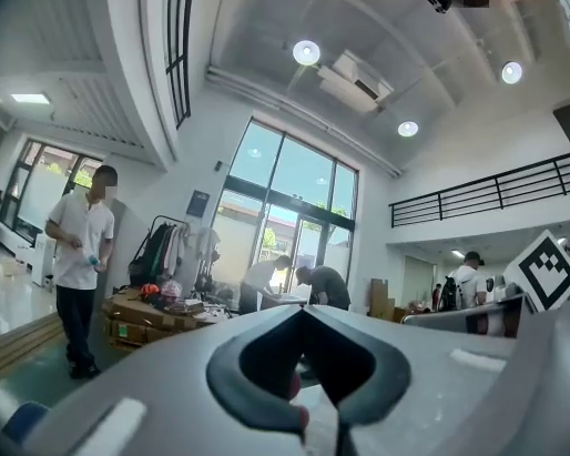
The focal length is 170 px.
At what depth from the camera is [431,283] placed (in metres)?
5.325

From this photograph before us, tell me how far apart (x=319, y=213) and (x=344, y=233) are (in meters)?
0.898

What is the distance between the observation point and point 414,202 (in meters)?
3.828

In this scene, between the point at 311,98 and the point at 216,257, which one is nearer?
the point at 216,257

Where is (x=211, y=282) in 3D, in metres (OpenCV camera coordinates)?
(-1.135, 0.832, 2.431)

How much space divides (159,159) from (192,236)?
1.311m

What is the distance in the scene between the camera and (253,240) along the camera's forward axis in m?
3.316

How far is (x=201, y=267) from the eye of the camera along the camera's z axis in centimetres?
259.0

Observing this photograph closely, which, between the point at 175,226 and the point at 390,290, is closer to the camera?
the point at 175,226

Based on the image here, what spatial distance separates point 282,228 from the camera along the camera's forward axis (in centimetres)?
359.0

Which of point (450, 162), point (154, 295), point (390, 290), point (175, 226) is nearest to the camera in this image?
point (154, 295)

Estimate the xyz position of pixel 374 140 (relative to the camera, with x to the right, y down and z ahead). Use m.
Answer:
(2.750, -2.749, 4.432)

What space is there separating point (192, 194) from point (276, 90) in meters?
3.094

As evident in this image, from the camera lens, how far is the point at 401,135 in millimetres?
4108

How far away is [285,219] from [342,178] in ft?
6.976

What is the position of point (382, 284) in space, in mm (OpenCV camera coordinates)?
(2471, 1479, 3795)

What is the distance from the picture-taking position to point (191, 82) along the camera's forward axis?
231.4 centimetres

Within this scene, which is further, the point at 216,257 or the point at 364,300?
the point at 364,300

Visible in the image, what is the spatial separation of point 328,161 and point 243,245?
10.301 ft

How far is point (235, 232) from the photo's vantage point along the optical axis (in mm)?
3201

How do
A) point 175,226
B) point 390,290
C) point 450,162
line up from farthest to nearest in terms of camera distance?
point 390,290, point 450,162, point 175,226

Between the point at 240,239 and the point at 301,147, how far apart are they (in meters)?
2.737

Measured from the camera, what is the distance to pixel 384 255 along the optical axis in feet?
13.847
